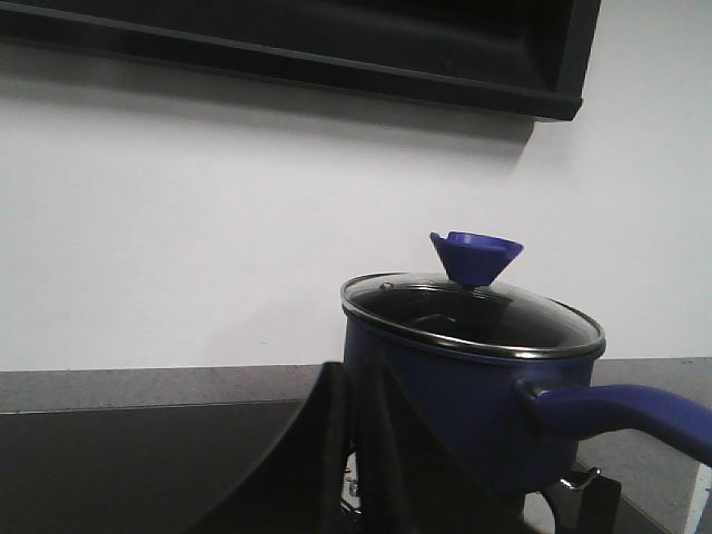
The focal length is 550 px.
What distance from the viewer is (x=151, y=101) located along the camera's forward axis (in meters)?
0.52

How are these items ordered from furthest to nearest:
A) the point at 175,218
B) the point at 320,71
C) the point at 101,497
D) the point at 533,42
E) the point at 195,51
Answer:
the point at 533,42 → the point at 175,218 → the point at 320,71 → the point at 195,51 → the point at 101,497

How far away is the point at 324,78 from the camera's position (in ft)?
1.66

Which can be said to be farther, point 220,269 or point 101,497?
point 220,269

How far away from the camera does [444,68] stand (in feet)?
1.83

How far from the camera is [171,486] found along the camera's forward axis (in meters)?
0.38

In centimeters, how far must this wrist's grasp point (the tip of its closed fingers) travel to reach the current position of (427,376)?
18.4

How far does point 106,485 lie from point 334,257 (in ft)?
1.00

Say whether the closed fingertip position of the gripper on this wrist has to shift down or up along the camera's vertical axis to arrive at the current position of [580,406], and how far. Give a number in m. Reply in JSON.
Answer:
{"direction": "down", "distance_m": 0.038}

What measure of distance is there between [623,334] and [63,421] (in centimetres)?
67.1

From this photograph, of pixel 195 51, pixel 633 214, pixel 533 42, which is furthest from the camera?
pixel 633 214

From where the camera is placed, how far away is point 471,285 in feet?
1.16

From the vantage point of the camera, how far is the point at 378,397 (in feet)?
0.31

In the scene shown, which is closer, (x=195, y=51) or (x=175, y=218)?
(x=195, y=51)

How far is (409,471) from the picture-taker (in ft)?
0.24

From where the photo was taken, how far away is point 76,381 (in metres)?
0.51

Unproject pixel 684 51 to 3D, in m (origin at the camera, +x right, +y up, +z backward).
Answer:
(0.405, 0.238, -0.684)

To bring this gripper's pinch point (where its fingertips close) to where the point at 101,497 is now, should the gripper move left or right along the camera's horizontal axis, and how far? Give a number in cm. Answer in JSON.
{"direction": "left", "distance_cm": 16.6}

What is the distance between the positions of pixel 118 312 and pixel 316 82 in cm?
29.3

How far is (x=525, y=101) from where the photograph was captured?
1.888ft

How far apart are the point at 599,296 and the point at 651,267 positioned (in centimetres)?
8.7

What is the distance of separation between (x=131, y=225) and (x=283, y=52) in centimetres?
21.7

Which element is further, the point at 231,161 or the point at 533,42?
the point at 533,42

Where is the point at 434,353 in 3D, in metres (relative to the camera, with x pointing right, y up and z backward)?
(0.041, -0.057, -0.289)

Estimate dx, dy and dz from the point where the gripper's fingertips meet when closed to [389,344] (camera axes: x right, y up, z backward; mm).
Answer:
(19, -22, -188)

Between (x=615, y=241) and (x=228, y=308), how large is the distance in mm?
493

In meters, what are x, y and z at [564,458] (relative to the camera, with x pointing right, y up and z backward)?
(0.113, -0.117, -0.302)
